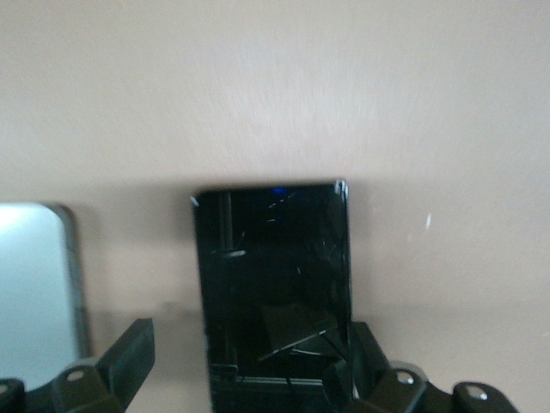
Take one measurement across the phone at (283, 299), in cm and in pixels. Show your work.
Actual size ≈ 7.2 cm
Opposite edges: (203, 306), (350, 295)
Size in pixels = sqrt((350 - 203)^2 + (306 - 295)^2) = 147 px
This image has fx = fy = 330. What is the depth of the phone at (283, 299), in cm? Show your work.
Depth = focal length * actual size / size in pixels = 330 * 7.2 / 147 = 16.2 cm
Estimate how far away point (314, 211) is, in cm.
15.5
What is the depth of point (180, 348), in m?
0.18
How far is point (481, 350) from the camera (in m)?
0.17
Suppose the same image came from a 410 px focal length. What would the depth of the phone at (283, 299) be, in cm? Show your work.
Depth = focal length * actual size / size in pixels = 410 * 7.2 / 147 = 20.1 cm
